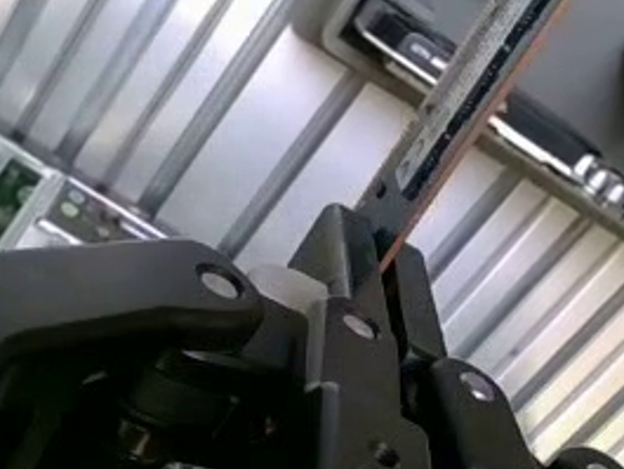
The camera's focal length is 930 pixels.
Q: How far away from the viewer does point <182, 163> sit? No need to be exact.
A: 39 cm
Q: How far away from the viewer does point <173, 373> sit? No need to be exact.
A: 10 cm
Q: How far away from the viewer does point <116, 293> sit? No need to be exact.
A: 10 cm
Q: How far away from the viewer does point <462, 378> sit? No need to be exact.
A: 12 cm
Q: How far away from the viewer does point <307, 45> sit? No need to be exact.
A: 37 cm
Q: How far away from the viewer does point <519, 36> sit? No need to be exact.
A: 14 cm
